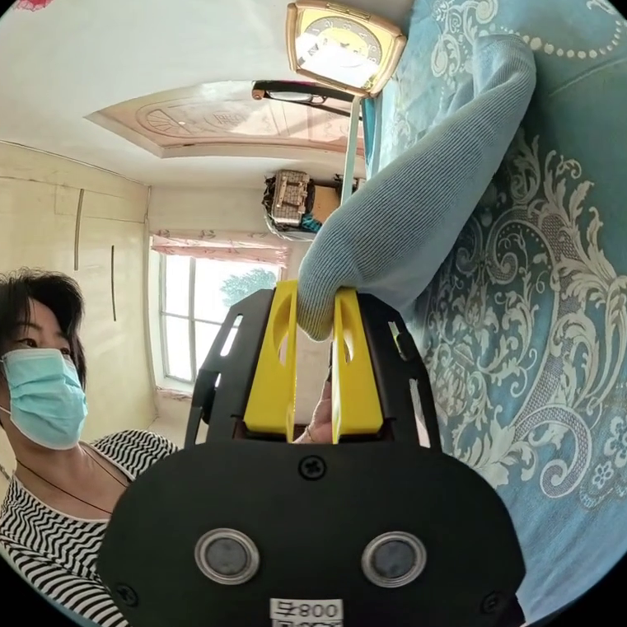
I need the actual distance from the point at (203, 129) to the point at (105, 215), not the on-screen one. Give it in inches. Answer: Around 72.7 in
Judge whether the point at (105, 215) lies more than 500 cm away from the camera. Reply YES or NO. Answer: NO
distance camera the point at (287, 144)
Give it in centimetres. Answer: Around 155.2 cm
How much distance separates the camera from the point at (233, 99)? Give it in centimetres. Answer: Around 88.7 cm
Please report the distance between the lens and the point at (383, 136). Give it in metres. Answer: Around 0.574 m
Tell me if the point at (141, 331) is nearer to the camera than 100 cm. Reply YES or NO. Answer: NO
